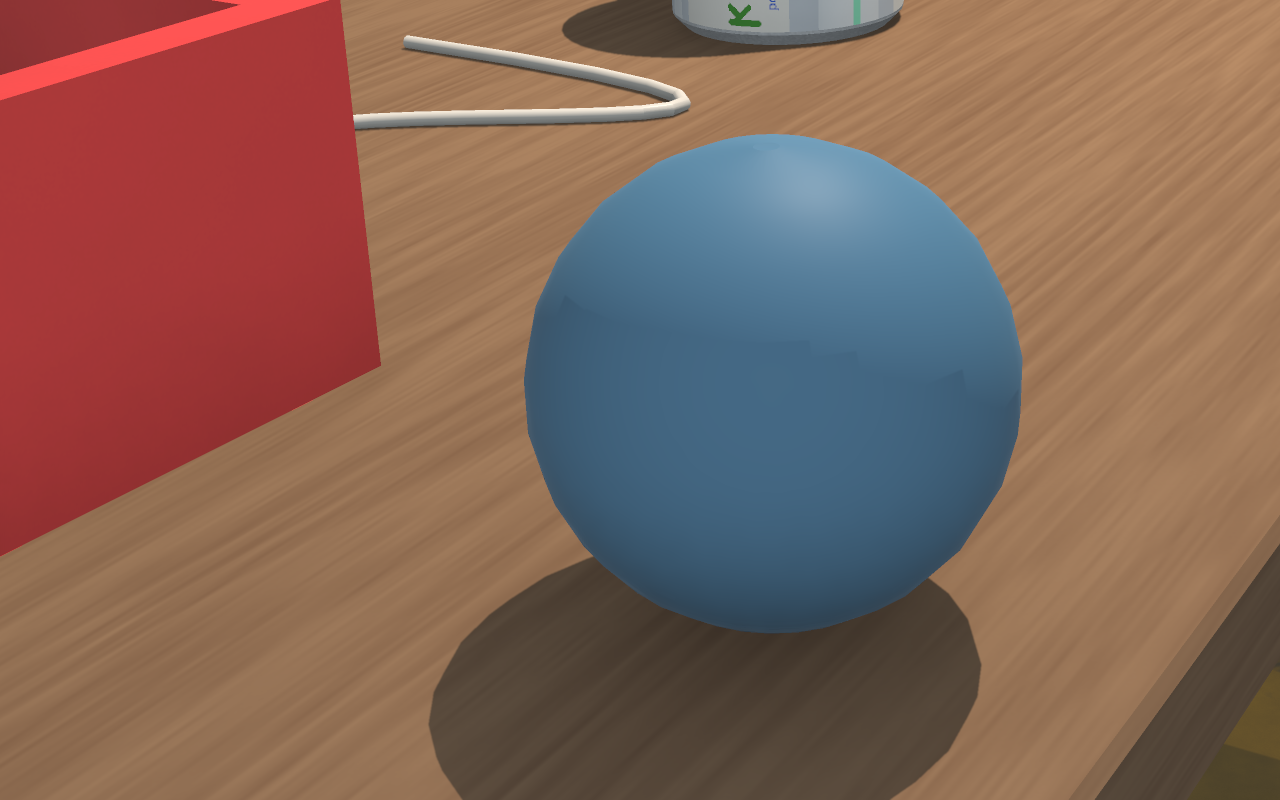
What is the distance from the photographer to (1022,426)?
1.184 ft

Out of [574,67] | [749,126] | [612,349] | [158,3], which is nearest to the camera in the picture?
[612,349]

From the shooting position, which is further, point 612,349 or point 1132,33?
point 1132,33

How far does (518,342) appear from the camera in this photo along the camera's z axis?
407mm

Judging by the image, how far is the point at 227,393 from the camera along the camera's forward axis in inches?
14.48

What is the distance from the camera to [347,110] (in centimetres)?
37.6

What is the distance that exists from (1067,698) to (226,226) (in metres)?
0.172

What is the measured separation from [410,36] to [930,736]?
402mm

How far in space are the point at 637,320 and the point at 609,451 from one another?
0.72 inches

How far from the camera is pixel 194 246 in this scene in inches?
13.92

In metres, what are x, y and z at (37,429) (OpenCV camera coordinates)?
(-0.102, 0.005, 0.335)

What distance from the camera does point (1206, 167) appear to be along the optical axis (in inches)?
19.16

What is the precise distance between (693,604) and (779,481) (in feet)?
0.094

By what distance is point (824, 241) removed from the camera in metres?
0.263

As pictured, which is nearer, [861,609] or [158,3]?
[861,609]

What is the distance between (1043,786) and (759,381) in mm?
66

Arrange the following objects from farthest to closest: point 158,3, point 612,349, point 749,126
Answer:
point 749,126 → point 158,3 → point 612,349

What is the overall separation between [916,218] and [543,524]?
0.095 meters

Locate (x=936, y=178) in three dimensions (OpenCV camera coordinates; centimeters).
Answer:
(7.3, -5.5, 48.9)

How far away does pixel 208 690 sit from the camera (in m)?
0.293

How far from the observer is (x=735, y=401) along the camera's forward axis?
259 millimetres

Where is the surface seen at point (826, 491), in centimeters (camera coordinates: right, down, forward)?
(2.5, 1.2, 26.1)

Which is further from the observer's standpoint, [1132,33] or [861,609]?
[1132,33]
